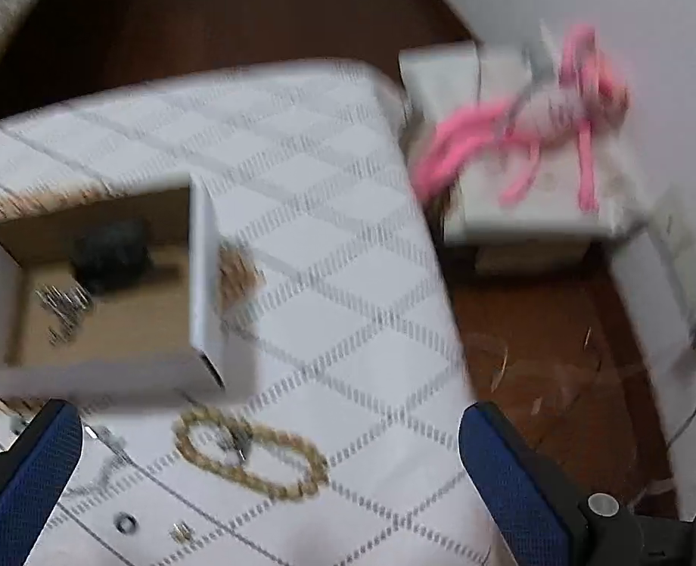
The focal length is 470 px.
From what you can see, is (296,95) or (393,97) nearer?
(296,95)

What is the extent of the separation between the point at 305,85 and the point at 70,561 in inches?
17.95

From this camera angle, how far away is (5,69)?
1.14m

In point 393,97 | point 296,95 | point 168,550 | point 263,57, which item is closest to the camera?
point 168,550

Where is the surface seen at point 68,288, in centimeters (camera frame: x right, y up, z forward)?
(-21.3, -0.5, 31.3)

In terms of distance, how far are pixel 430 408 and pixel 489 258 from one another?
49.9cm

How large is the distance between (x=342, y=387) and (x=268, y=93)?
0.29 metres

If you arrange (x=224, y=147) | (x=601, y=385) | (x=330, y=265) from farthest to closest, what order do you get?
(x=601, y=385), (x=224, y=147), (x=330, y=265)

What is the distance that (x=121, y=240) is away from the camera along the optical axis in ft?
0.90

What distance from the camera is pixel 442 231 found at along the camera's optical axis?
70.7 centimetres

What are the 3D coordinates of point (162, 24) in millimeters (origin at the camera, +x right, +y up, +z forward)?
(-563, 830, 1238)

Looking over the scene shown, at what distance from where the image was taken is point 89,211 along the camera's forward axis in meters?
0.28

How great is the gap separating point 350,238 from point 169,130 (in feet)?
0.67

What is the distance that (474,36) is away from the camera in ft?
3.66

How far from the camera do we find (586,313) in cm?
82.0

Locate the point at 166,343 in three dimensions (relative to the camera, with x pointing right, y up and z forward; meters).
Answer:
(-0.123, -0.042, 0.300)

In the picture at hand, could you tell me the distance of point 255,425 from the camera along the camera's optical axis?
28.0 cm

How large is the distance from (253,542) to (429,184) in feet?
1.86

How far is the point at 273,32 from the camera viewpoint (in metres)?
1.21

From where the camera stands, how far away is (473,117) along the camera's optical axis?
2.443 feet

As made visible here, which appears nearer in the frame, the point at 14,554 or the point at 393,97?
the point at 14,554

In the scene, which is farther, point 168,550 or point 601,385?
point 601,385

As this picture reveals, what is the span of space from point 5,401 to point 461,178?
660 mm
